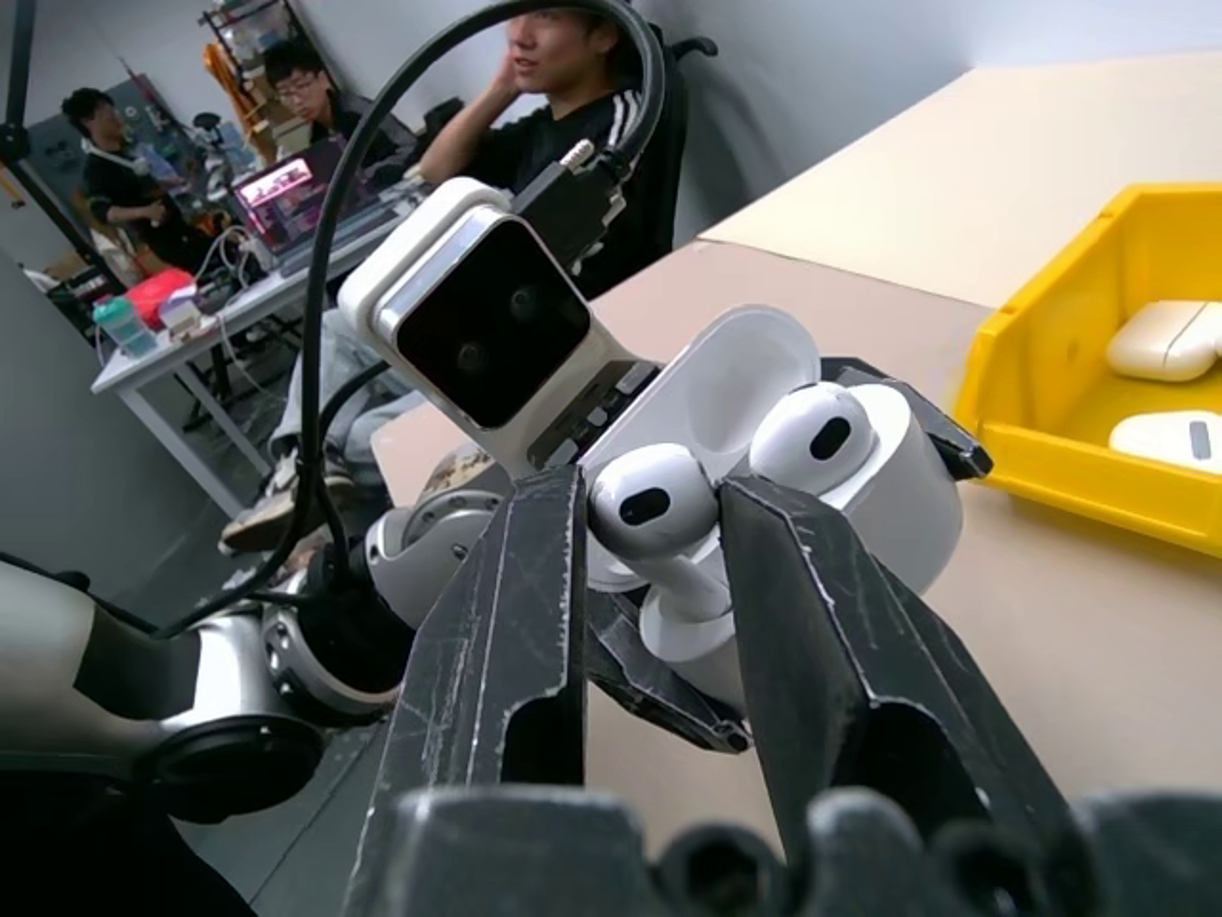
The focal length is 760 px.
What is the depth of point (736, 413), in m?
0.126
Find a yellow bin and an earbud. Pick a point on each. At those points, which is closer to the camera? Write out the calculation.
Yellow bin: pixel (1041, 400), depth ≈ 33.2 cm
Earbud: pixel (652, 497), depth ≈ 10.0 cm
Depths: 10.0 < 33.2
Closer: earbud
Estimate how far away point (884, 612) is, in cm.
6.7
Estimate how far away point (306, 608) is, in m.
0.271
